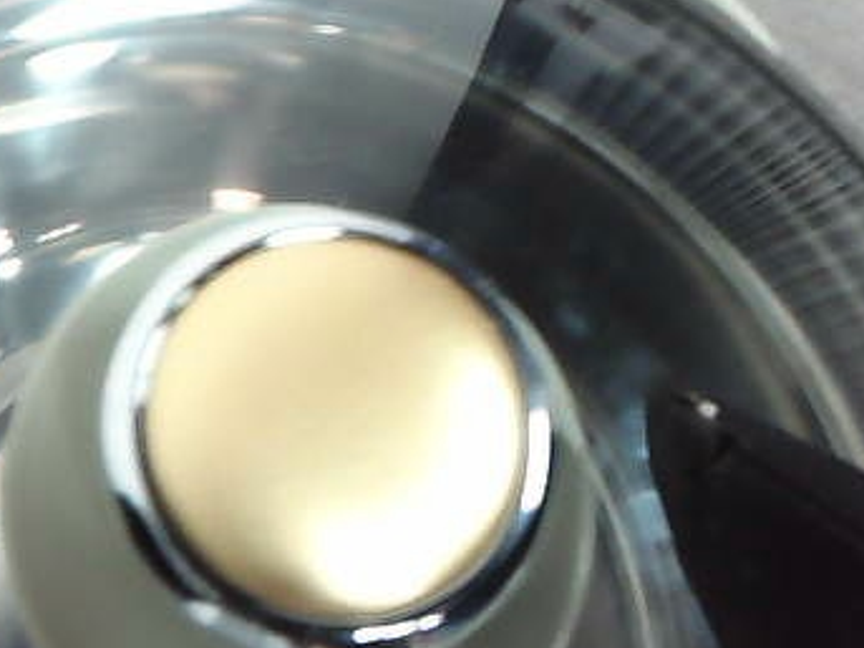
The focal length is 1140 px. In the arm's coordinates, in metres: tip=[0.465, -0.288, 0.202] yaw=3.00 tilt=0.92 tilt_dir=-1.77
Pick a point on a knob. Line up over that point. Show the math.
Knob: at (326, 467)
Where the gripper would land: (264, 419)
Error right in the image ≈ 0.005 m
Error up in the image ≈ -0.009 m
Image right, in the arm's axes = (cos(yaw), sin(yaw)) = (cos(3.00), sin(3.00)) = (-0.990, 0.141)
Image up, in the arm's axes = (-sin(yaw), cos(yaw)) = (-0.141, -0.990)
Move = error right · image right + error up · image up = 0.005 · (-0.990, 0.141) + (-0.009) · (-0.141, -0.990) = (-0.004, 0.010) m
New position = tip + move = (0.465, -0.288) + (-0.004, 0.010) = (0.461, -0.278) m
Distance to move = √((-0.004)² + 0.010²) = 0.011 m
Already lined up (within 0.02 m)? 0.011 < 0.02, so yes
